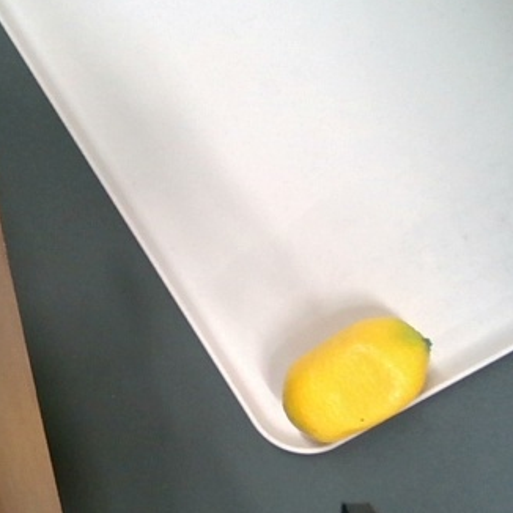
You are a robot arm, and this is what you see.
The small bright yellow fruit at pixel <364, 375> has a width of 49 millimeters.
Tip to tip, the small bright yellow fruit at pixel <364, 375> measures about 81 millimeters.
